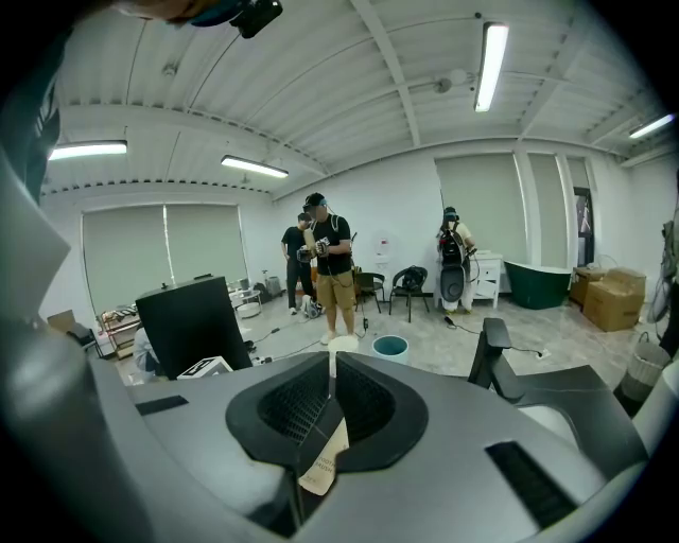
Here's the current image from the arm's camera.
> I want to know how far point column 194, row 191 is from the camera.
Maybe 255 centimeters.
> Any idea how far point column 310, row 334 is from point column 381, row 329?
Roughly 95 centimeters in a straight line.
> what's the real distance point column 194, row 191 to point column 293, row 257
Straight line: 271 centimeters.
